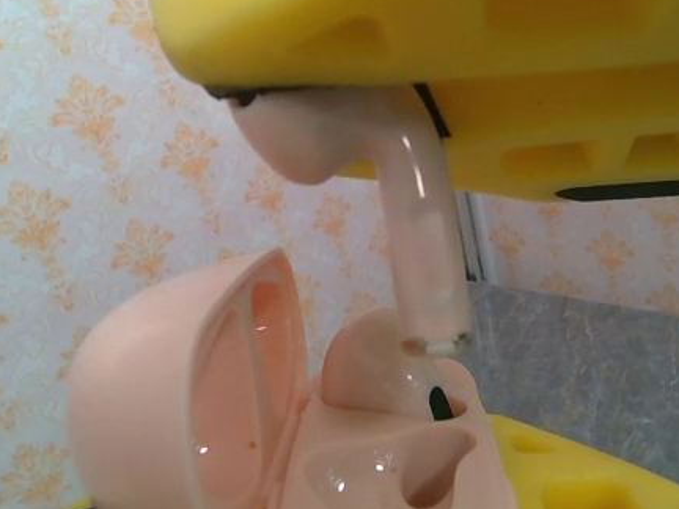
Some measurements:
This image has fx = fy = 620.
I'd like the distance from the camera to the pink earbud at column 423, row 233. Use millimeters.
About 58 millimeters from the camera.
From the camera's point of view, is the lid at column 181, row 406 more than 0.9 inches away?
yep
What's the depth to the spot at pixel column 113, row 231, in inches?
The depth is 20.8 inches.
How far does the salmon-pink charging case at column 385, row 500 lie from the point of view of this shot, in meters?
0.061 meters from the camera.
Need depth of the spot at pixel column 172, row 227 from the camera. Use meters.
Approximately 0.563 meters.
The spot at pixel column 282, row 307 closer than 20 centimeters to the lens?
yep
